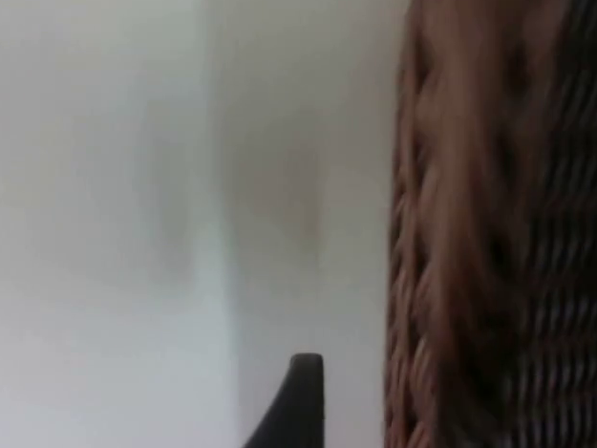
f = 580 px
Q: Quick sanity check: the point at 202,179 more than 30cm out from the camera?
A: nope
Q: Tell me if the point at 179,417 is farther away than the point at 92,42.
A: yep
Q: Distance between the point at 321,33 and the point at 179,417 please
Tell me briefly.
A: ~11.1cm
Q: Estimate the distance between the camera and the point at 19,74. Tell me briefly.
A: Approximately 12.5cm.
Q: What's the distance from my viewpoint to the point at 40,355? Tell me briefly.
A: Depth: 14.7cm.
